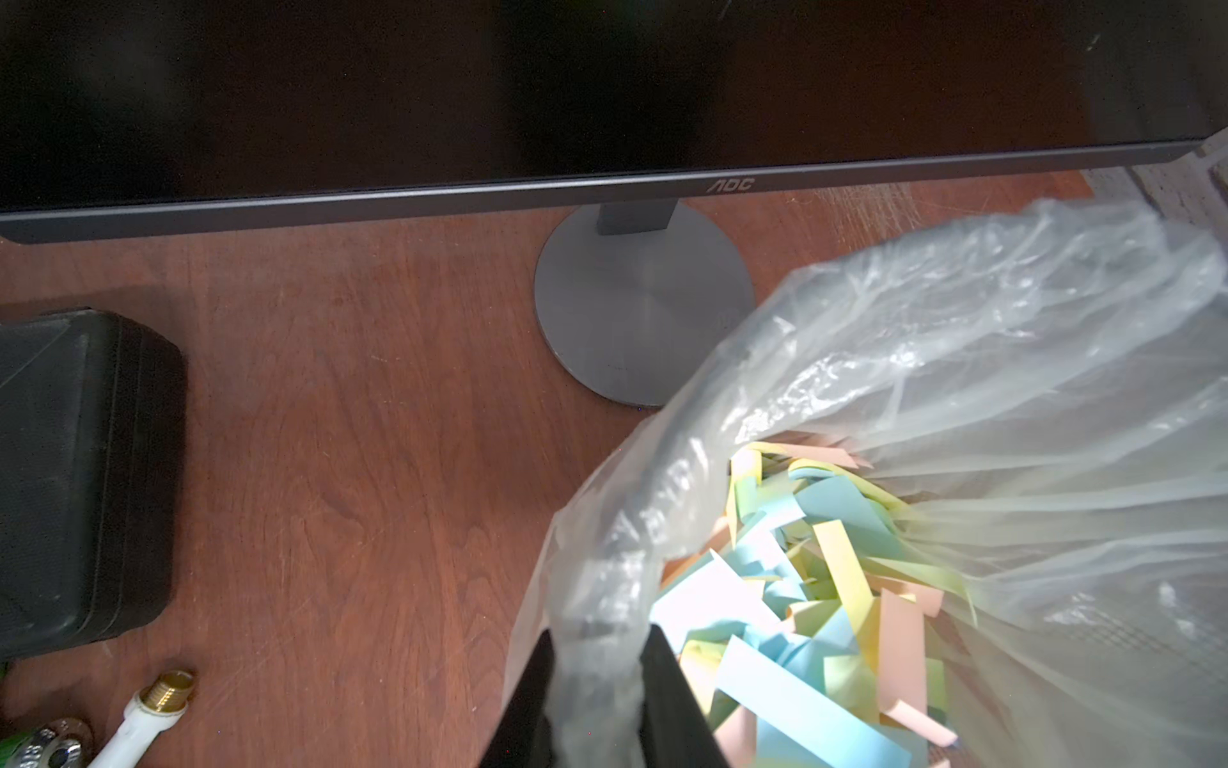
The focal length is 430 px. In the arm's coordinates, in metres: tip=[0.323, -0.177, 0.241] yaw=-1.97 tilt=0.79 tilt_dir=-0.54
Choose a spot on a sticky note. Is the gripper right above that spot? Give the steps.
Sticky note: pixel (787, 705)
Where the gripper would land: (606, 633)
Gap right in the picture ≈ 0.083 m
Gap up in the picture ≈ -0.040 m
Picture right, in the arm's axes = (cos(yaw), sin(yaw)) = (cos(-1.97), sin(-1.97)) = (-0.389, -0.921)
Picture up, in the arm's axes = (-sin(yaw), cos(yaw)) = (0.921, -0.389)
Move = gap right * picture right + gap up * picture up = 0.083 * (-0.389, -0.921) + (-0.040) * (0.921, -0.389) = (-0.069, -0.061) m
Goal = tip + move = (0.323, -0.177) + (-0.069, -0.061) = (0.254, -0.238) m
Length of the move = sqrt((-0.069)^2 + (-0.061)^2) = 0.092 m
Lined up (within 0.02 m)? 0.092 >= 0.02, so no
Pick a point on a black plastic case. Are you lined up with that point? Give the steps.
Black plastic case: pixel (100, 539)
Where the gripper would land: (606, 633)
Gap right in the picture ≈ -0.256 m
Gap up in the picture ≈ 0.018 m
Picture right, in the arm's axes = (cos(yaw), sin(yaw)) = (cos(-1.97), sin(-1.97)) = (-0.389, -0.921)
Picture up, in the arm's axes = (-sin(yaw), cos(yaw)) = (0.921, -0.389)
Move = gap right * picture right + gap up * picture up = -0.256 * (-0.389, -0.921) + 0.018 * (0.921, -0.389) = (0.116, 0.229) m
Goal = tip + move = (0.323, -0.177) + (0.116, 0.229) = (0.439, 0.052) m
Length of the move = sqrt(0.116^2 + 0.229^2) = 0.257 m
Lined up (within 0.02 m)? 0.257 >= 0.02, so no
